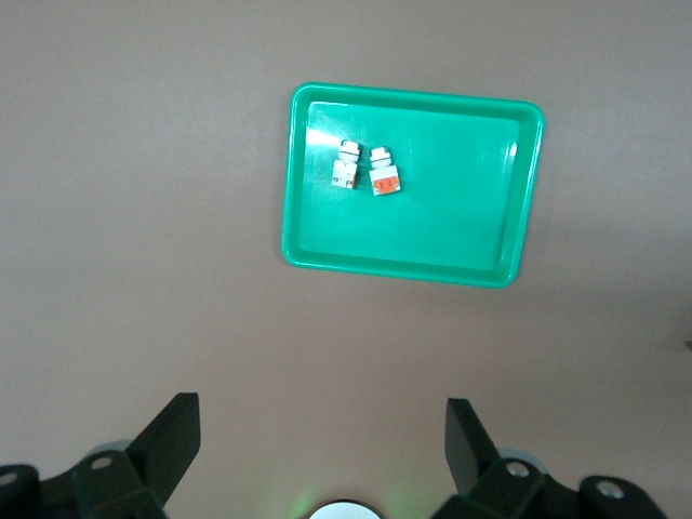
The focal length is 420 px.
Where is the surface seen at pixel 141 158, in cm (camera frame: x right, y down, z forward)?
(-30.2, -15.3, 60.4)

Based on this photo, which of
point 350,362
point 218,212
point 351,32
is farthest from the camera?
point 350,362

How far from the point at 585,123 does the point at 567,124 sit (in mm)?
24

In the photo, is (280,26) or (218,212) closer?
(280,26)

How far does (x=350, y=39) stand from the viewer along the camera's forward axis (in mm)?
556

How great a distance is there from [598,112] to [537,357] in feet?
1.17

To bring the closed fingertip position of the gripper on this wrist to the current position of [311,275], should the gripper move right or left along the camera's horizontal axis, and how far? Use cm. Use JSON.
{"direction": "left", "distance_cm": 4.6}

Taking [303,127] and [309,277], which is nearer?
[303,127]

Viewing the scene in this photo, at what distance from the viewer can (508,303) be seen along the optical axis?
0.62 metres

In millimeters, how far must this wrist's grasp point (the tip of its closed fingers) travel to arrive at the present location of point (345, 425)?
552

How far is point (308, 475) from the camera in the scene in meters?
0.70

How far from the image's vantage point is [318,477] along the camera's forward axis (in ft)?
2.31

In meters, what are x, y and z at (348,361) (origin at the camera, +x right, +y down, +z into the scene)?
(-0.001, 0.152, 0.655)

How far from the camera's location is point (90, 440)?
711 millimetres

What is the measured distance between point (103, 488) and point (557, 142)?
62.5 centimetres

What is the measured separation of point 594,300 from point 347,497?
511 mm

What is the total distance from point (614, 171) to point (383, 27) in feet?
1.22

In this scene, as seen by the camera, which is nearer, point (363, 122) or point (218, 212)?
point (363, 122)

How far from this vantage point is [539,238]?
600 millimetres

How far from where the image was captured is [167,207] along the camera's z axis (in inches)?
24.33

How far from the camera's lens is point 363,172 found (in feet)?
1.95

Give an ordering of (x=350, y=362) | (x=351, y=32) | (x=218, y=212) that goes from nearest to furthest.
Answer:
(x=351, y=32) < (x=218, y=212) < (x=350, y=362)

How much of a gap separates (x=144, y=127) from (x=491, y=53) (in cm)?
49.0

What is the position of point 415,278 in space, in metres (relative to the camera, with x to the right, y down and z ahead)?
(0.095, 0.020, 0.600)

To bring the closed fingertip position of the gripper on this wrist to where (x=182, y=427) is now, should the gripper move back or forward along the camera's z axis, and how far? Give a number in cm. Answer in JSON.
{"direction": "back", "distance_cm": 2.9}

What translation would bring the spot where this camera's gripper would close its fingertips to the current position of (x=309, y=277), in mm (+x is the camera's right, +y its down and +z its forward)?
(-49, -42, 465)

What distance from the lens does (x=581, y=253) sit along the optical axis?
601 mm
